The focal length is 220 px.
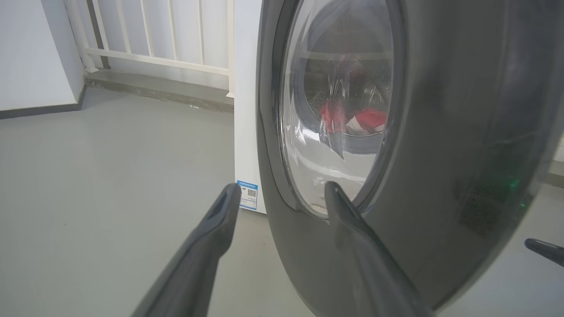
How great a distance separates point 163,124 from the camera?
115.1 centimetres

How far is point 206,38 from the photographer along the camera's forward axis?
3.759ft

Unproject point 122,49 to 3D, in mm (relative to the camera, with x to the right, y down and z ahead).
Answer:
(-958, -620, 1272)

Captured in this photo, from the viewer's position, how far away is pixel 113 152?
0.915 meters

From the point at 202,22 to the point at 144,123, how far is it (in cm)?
61.3

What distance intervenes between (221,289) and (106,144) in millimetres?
864

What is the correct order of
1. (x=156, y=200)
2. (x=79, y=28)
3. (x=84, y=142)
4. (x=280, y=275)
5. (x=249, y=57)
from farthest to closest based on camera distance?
(x=79, y=28)
(x=84, y=142)
(x=156, y=200)
(x=280, y=275)
(x=249, y=57)

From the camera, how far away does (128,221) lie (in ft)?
2.121

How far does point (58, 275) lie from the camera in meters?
0.490

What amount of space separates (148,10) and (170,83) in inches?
16.24

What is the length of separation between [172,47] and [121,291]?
3.965 ft

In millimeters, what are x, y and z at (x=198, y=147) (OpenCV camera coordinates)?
(-379, -23, 999)

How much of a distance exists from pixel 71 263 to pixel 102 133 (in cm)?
71.9

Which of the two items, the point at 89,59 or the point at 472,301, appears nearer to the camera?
the point at 472,301

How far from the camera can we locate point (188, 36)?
1164 mm

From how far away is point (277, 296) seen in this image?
0.514 m

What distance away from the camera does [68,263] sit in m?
0.520

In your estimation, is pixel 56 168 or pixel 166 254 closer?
pixel 166 254

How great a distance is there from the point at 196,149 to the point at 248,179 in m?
0.462

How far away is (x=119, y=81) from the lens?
1360 millimetres

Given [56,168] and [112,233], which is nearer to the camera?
[112,233]

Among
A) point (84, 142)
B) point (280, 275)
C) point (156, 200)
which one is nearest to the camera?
point (280, 275)

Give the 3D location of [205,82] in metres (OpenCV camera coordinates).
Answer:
(-0.480, -0.444, 1.362)
